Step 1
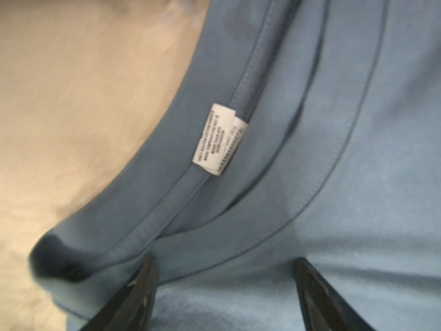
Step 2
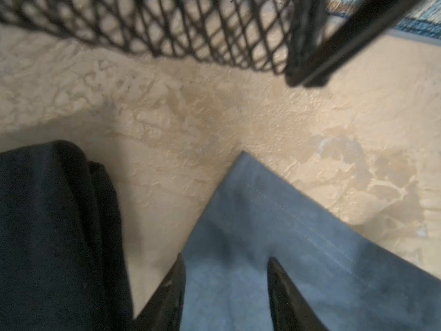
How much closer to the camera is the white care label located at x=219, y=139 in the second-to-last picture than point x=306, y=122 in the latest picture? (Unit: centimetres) 3.6 centimeters
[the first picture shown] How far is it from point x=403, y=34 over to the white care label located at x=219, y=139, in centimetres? 8.5 centimeters
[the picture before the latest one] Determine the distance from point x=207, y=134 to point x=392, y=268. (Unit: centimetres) 10.6 centimeters
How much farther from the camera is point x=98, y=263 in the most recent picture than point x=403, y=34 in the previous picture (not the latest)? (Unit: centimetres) 2.4 centimeters
